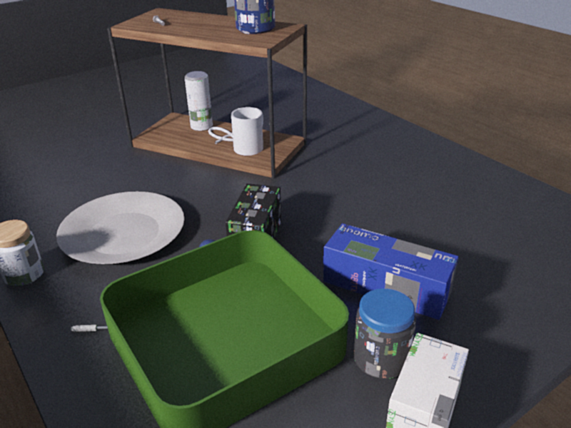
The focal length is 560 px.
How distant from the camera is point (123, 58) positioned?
1.83 meters

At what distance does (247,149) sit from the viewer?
4.094 feet

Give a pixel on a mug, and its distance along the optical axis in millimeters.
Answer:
(248,130), 1222 millimeters

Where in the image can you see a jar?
(384, 332)

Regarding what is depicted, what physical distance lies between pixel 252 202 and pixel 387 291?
0.33 m

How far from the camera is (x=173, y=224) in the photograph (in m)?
1.04

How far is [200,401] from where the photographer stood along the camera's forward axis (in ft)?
2.14

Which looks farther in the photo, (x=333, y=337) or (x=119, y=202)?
(x=119, y=202)

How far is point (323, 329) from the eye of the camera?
831 millimetres

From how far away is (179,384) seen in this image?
0.75 metres

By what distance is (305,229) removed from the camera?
104.8 centimetres

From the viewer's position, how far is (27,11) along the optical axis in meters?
1.60

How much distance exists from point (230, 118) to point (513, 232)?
760mm

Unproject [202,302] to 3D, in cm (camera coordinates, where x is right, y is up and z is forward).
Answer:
(-13.1, -14.0, 88.4)

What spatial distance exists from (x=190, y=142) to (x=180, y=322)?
1.882ft

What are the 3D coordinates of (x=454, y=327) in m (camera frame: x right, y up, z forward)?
(0.252, -0.169, 0.836)

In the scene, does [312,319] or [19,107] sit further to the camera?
[19,107]

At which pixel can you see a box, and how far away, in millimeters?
(256, 210), 963 millimeters

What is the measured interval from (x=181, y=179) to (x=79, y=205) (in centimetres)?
21.4

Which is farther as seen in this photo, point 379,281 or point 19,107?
point 19,107
